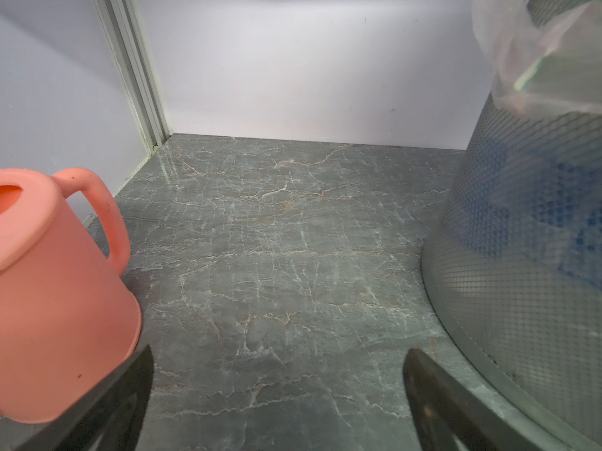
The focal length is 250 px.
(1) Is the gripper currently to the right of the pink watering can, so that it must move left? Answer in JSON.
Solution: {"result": true}
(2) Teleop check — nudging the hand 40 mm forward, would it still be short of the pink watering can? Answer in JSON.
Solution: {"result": false}
